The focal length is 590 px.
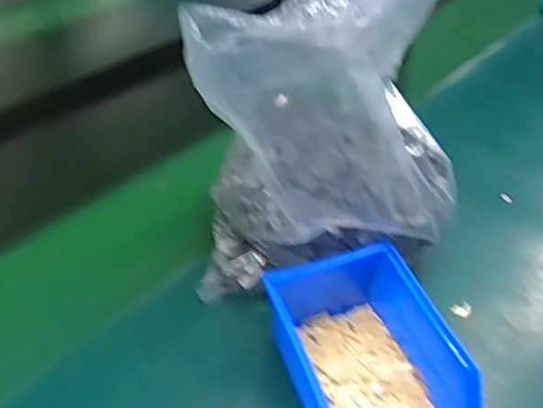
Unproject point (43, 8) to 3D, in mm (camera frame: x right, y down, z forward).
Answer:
(-396, -341, 1000)

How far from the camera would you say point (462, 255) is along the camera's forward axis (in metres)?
0.549

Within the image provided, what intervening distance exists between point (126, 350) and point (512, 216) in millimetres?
390

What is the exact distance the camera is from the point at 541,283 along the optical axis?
1.759 ft

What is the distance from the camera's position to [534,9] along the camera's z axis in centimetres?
93.5

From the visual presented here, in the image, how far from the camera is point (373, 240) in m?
0.459

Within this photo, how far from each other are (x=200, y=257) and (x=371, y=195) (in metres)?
0.155

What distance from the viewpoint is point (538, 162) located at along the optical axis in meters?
0.660

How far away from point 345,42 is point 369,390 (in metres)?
0.254

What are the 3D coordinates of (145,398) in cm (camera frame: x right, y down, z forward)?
(-8.9, 13.6, 43.4)

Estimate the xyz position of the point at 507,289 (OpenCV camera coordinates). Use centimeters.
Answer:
(21.2, 7.4, 53.2)

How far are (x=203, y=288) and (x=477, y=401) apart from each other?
0.723 ft

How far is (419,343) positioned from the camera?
0.440 meters

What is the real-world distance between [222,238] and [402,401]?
192 millimetres

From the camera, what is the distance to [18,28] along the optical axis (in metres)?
1.015

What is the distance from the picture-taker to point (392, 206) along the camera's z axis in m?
0.450

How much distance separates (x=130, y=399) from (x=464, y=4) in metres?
0.893

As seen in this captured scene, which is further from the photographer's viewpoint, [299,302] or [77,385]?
[299,302]

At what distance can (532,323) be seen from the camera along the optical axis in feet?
1.661
